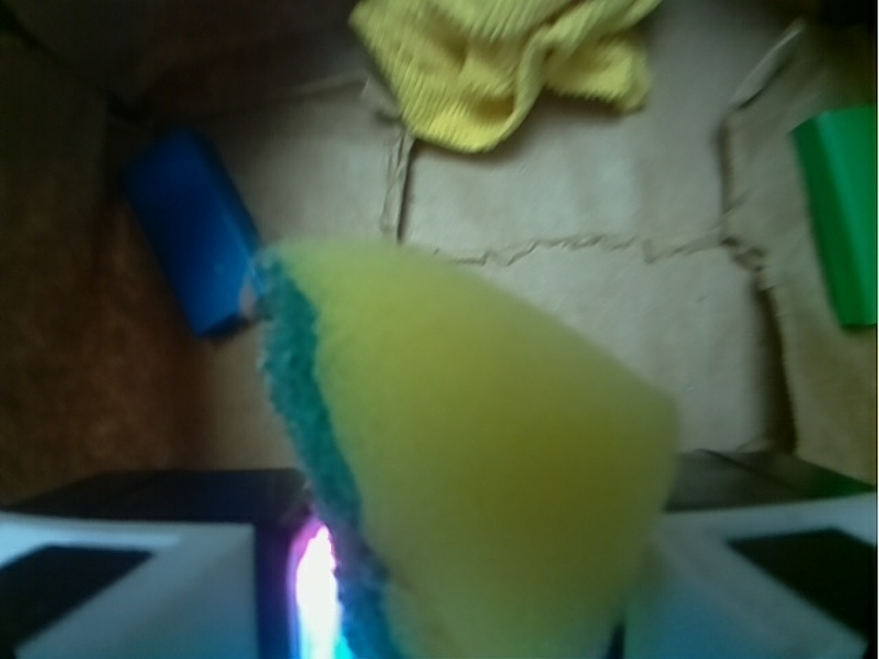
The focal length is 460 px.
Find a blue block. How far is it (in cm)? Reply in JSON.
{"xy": [192, 247], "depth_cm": 14.3}
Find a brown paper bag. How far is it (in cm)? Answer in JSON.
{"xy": [577, 207], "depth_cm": 14.2}
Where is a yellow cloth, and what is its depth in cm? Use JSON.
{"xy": [508, 61], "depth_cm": 11.7}
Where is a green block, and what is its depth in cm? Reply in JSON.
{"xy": [837, 213], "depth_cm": 12.0}
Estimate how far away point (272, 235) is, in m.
0.15
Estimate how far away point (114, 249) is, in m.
0.15
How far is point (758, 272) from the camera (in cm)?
13.2
